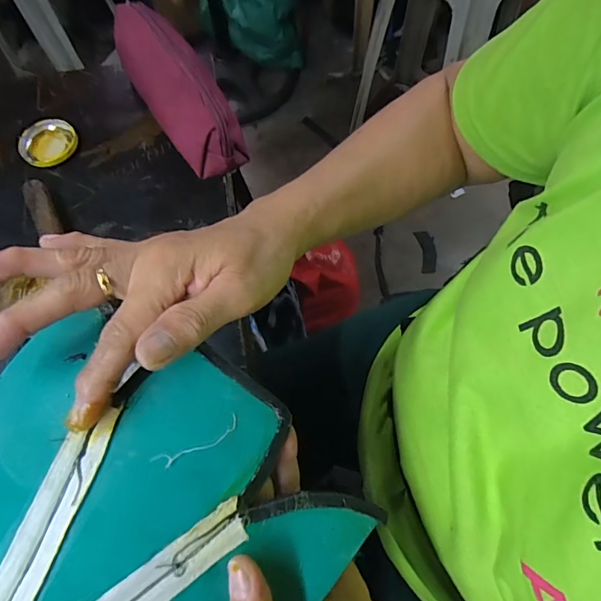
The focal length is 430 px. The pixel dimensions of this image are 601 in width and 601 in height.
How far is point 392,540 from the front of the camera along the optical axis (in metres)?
0.350

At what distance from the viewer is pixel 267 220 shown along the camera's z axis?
25.1 cm

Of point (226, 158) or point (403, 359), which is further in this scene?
point (226, 158)

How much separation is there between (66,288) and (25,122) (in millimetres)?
399

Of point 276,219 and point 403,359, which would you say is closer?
point 276,219

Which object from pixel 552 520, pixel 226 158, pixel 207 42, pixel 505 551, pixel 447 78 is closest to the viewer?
pixel 552 520

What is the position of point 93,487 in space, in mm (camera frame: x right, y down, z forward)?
(-97, 88, 202)

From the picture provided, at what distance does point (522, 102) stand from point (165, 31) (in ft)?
1.223

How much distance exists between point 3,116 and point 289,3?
119.4cm

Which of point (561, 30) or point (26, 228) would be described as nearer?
point (561, 30)

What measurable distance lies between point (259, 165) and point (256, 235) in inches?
47.34

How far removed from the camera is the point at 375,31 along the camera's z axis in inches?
41.18

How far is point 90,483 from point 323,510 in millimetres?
117

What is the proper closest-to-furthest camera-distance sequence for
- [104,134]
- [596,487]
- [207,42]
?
[596,487], [104,134], [207,42]

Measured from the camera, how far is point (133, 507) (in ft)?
0.666

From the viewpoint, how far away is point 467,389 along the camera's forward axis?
0.781 feet

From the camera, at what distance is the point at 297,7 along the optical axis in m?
1.401

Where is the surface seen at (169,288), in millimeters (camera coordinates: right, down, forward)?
(-65, -6, 214)

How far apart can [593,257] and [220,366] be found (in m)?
0.186

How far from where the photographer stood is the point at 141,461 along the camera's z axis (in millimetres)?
211

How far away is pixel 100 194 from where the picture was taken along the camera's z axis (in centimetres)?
44.5

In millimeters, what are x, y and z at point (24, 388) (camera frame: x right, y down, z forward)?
(-139, 44, 219)

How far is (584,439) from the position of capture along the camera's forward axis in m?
0.195
